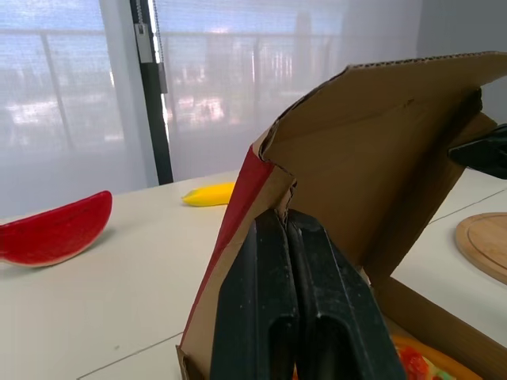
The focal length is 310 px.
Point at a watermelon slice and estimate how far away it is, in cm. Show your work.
Position in the image: (48, 237)
Edges: (50, 211), (66, 259)
Size in the image = √((66 − 50)² + (259 − 211)²) = 51 px
Real size ≈ 6.2 cm
Distance = focal length × real size / size in the image = 310 × 6.2 / 51 = 37.7 cm
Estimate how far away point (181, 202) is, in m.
0.543
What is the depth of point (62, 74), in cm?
65.0
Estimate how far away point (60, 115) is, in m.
0.672
